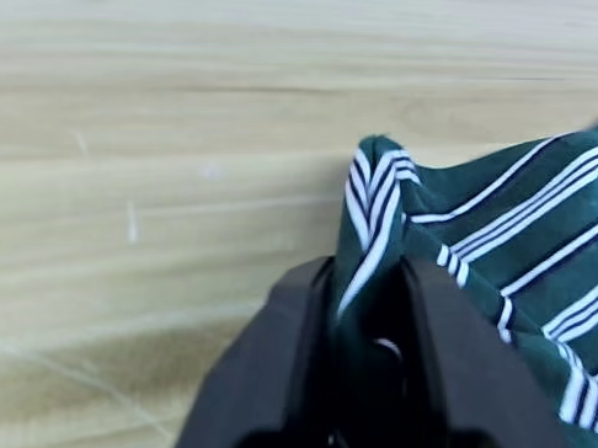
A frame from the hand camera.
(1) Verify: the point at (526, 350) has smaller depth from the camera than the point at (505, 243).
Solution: yes
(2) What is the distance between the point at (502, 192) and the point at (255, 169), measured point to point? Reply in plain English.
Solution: A string stretched from the point at (502, 192) to the point at (255, 169) would measure 89 mm.
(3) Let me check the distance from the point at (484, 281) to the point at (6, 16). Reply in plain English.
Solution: The actual distance between the point at (484, 281) and the point at (6, 16) is close to 186 mm.
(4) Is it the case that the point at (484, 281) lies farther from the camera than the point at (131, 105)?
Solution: no
